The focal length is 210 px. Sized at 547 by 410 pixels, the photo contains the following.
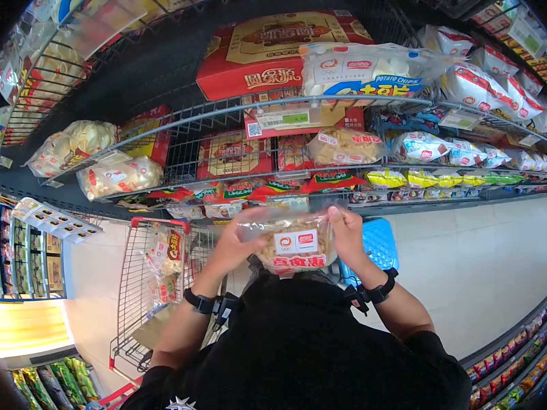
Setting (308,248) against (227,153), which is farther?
(227,153)

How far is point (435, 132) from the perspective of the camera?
609mm

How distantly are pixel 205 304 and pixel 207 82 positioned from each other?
0.45 m

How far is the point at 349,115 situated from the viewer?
59.4 centimetres

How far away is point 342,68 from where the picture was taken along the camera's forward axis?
208mm

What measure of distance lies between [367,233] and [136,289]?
1238 millimetres

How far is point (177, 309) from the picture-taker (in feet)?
1.19

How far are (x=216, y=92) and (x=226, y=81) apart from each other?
3.8 cm

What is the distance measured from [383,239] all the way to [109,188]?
4.069ft

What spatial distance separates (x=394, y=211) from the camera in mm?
1155

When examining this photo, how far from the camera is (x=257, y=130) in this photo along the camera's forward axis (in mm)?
646

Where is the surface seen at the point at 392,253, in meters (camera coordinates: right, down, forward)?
(0.583, 0.238, 0.896)

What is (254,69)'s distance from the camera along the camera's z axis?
34.5 centimetres

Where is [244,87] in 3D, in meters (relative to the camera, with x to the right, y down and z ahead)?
(-0.061, -0.246, 0.390)

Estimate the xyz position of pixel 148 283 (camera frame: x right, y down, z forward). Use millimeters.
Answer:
(-685, 423, 943)

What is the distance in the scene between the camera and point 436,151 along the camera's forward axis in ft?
1.46

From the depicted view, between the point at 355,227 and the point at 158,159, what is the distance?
755 millimetres

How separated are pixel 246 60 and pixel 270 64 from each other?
53 mm

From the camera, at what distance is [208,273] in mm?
360
